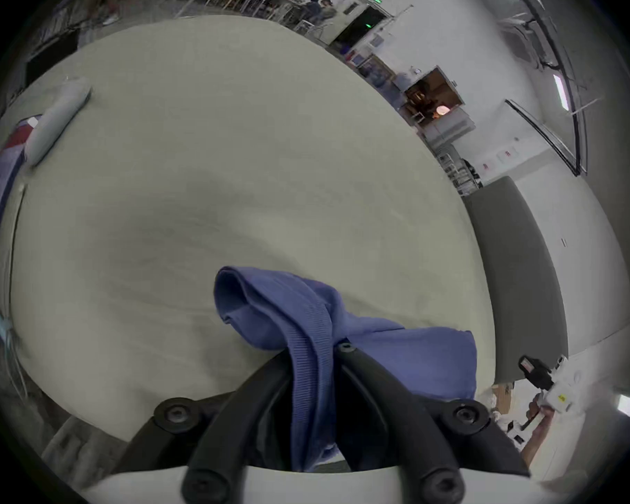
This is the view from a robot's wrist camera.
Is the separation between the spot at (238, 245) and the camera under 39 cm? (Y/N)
Y

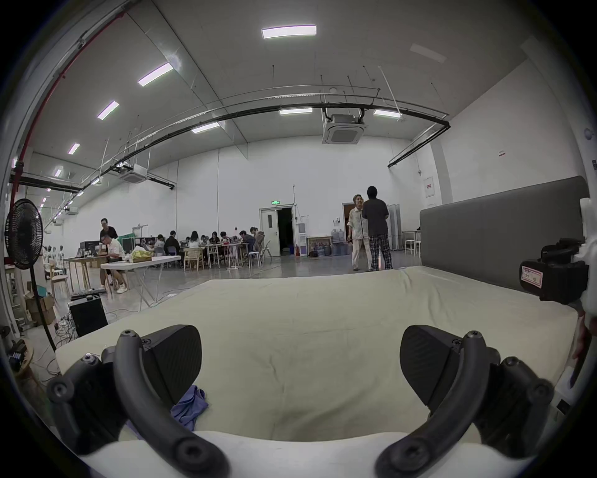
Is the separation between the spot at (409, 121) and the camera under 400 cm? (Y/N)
N

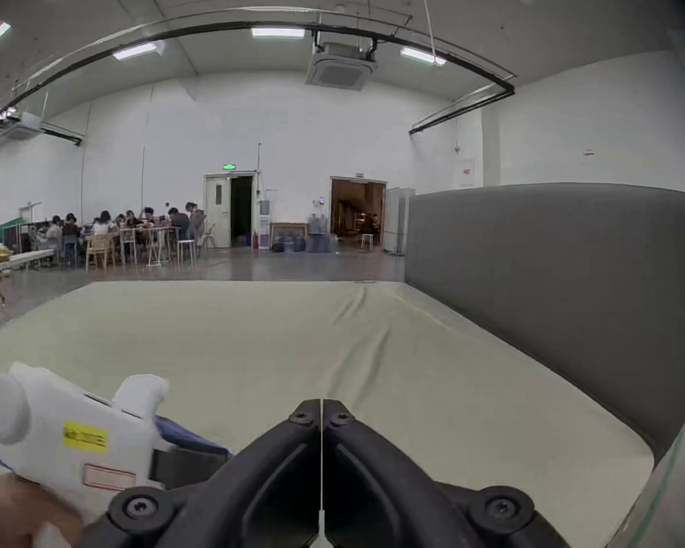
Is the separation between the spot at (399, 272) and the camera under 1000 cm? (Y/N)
Y

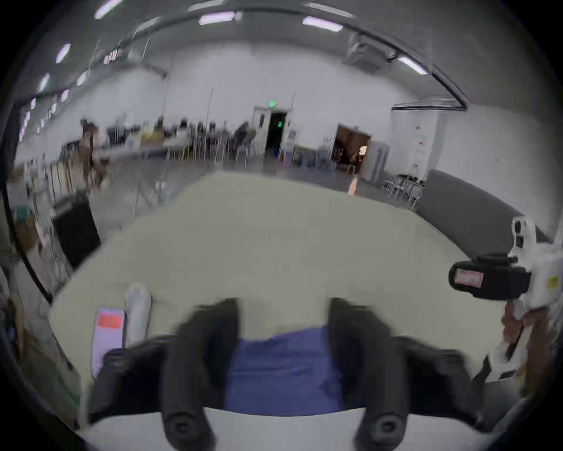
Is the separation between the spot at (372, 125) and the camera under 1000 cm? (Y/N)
Y

